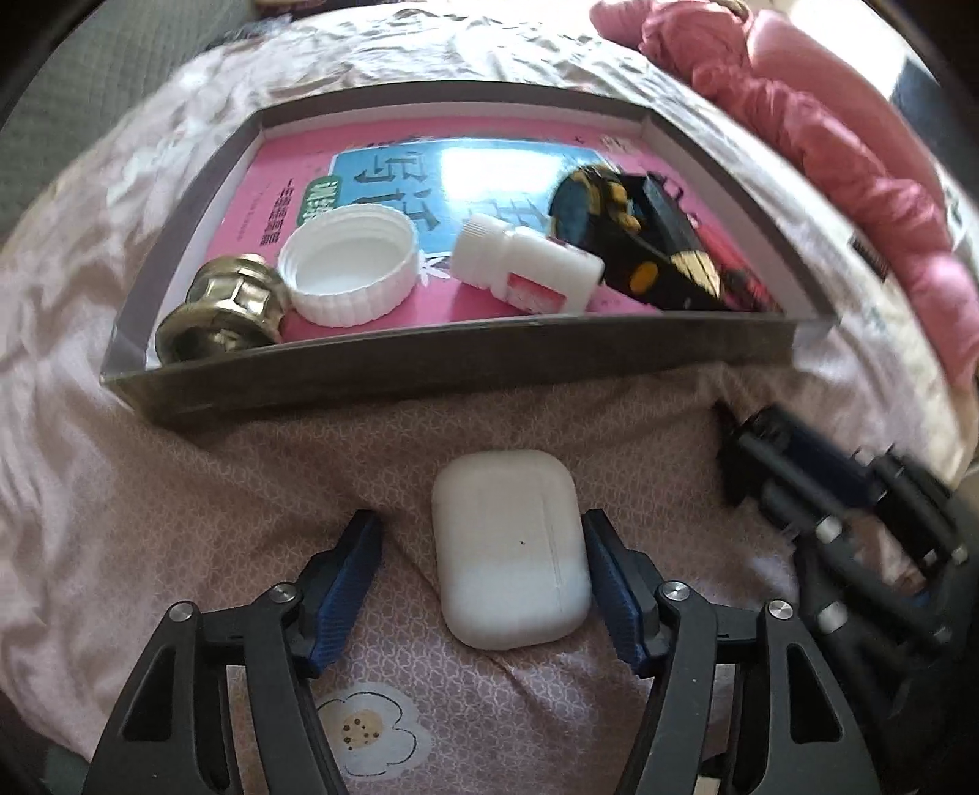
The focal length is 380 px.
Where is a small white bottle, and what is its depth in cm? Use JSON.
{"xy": [532, 271], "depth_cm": 10.9}
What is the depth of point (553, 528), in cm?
9.8
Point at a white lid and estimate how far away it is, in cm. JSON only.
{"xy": [348, 266], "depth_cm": 11.6}
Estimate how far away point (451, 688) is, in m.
0.083
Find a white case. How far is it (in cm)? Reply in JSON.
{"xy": [514, 583], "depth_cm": 9.1}
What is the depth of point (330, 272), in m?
0.114
